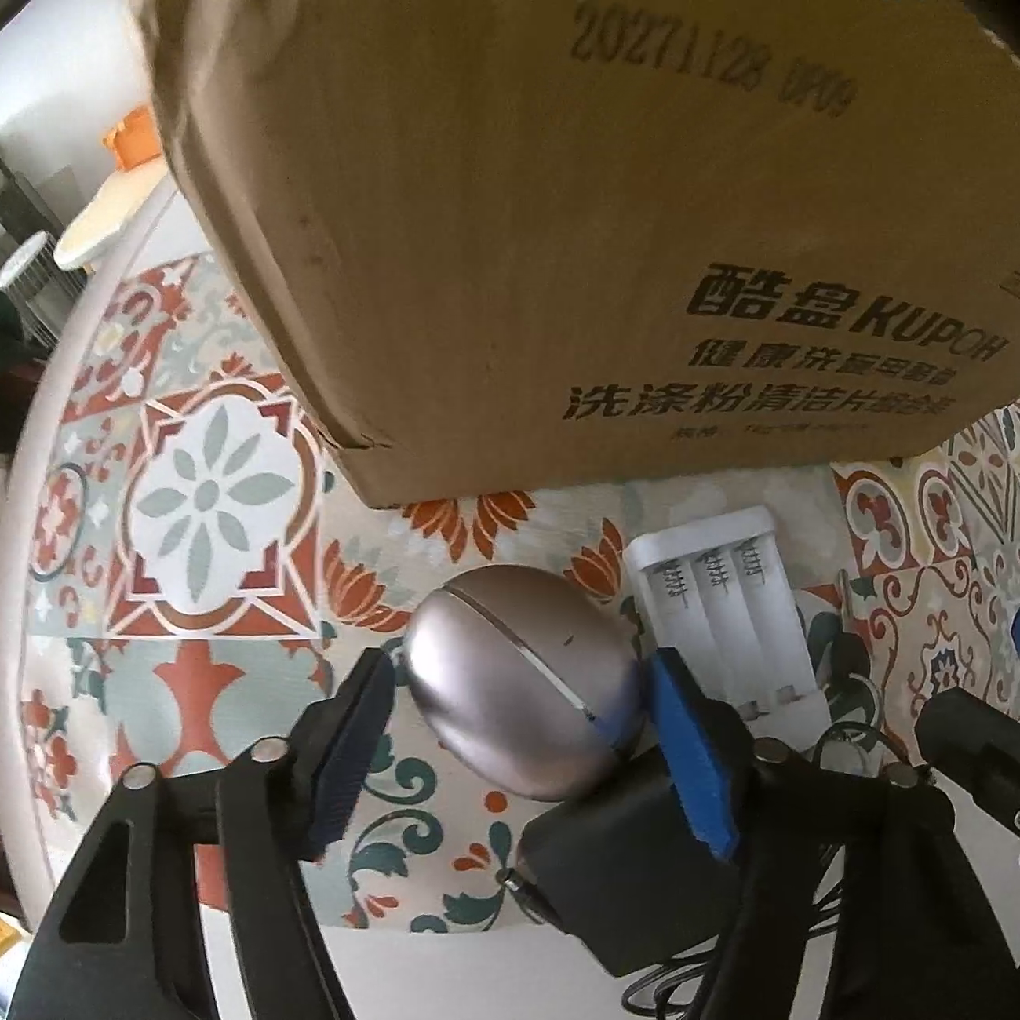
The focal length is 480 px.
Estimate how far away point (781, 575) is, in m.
0.132
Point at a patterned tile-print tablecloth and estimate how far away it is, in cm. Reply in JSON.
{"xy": [194, 503], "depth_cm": 13.9}
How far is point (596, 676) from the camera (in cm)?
10.4
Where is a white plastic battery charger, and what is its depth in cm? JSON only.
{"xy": [728, 620], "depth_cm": 12.9}
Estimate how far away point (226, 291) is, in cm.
17.1
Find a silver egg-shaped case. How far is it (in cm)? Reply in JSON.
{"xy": [524, 690], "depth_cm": 10.1}
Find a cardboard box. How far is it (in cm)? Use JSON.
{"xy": [603, 235], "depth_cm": 5.1}
